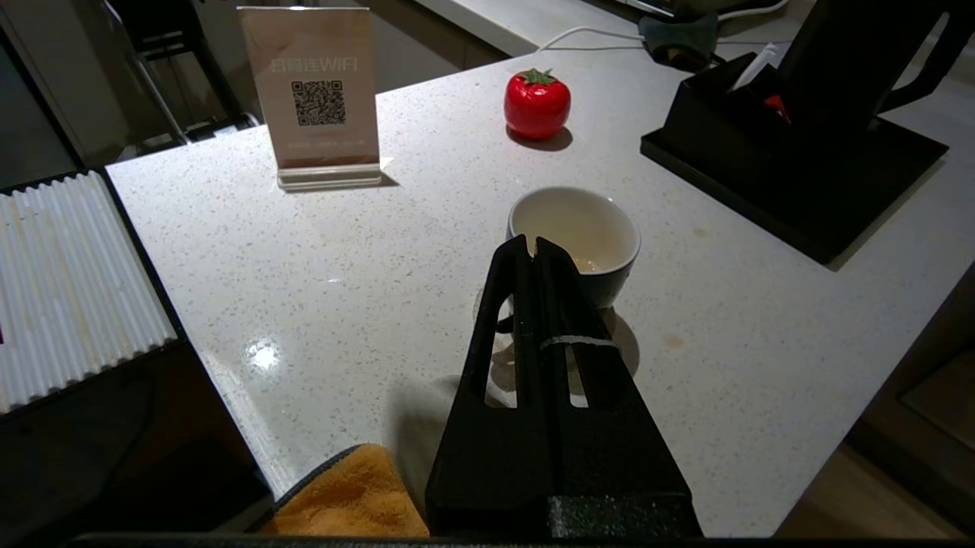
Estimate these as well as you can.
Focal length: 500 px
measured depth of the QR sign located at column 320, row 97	45.3 cm.
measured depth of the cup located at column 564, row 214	38.0 cm.
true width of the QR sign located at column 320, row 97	4.4 cm.
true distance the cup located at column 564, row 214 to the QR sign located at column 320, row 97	25.3 cm.
